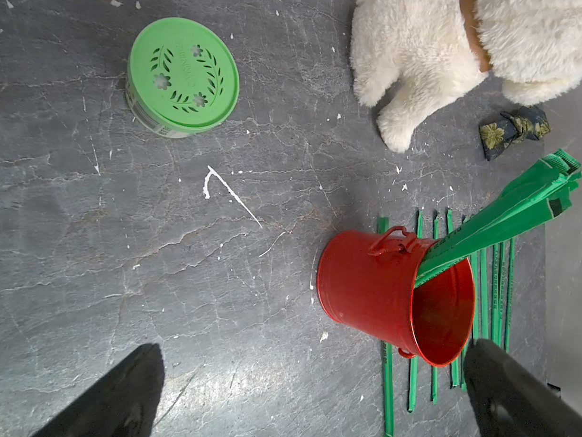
Question: If a wipe transition reveals the image starting from the right edge, is the gripper revealed after or before the fluffy white toy dog?
1: after 2: before
Answer: 1

Question: Would packing the fluffy white toy dog away shrink the tally of items left of the gripper in the camera's view?
1: no 2: yes
Answer: 1

